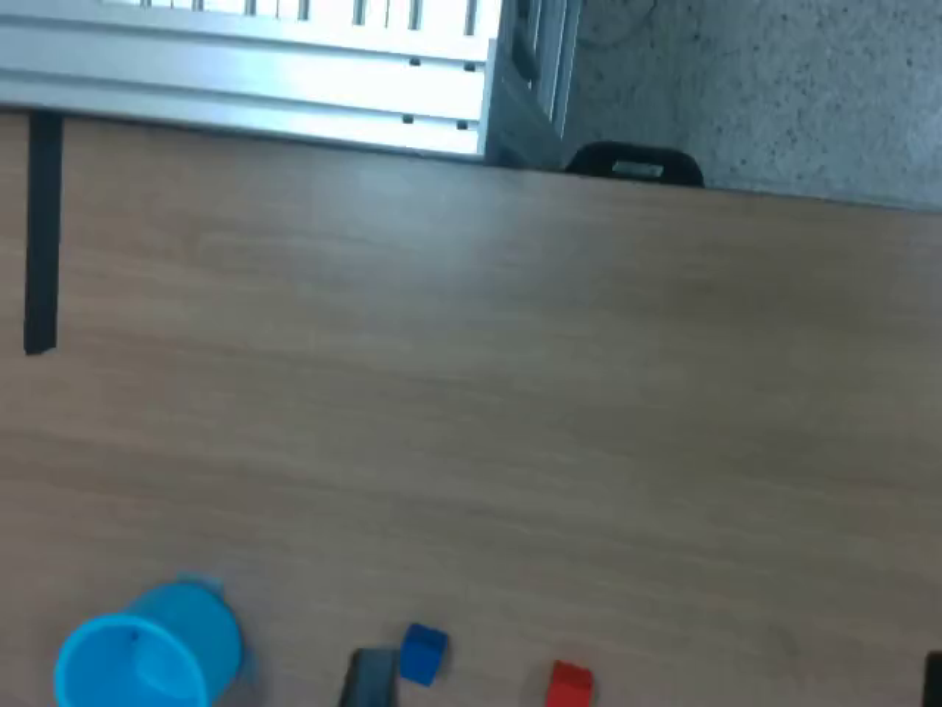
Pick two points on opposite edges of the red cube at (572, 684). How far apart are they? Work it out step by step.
Real size ≈ 2.6 cm
Edge pixels: (551, 684), (592, 684)
Size in pixels = 592 - 551 = 41 px
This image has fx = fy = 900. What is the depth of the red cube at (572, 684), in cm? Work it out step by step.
Distance from the camera = focal length · real size / size in pixels = 900 · 2.6 / 41 = 57.1 cm
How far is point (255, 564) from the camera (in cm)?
60.1
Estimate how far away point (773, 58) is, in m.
1.156
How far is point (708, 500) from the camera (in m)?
0.547
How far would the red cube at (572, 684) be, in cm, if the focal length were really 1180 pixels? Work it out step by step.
Distance from the camera = focal length · real size / size in pixels = 1180 · 2.6 / 41 = 74.8 cm
